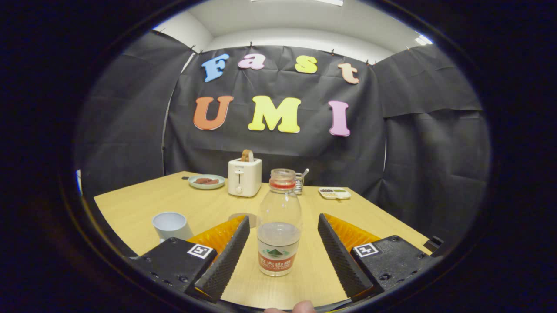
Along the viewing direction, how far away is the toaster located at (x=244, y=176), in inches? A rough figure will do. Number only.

21

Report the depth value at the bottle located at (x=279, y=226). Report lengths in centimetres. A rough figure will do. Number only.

15

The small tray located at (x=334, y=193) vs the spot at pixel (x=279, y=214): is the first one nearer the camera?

Nope

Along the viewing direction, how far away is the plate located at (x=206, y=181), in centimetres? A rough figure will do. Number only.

64

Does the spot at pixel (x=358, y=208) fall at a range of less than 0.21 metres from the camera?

Nope

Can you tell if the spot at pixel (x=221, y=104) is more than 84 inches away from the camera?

Nope

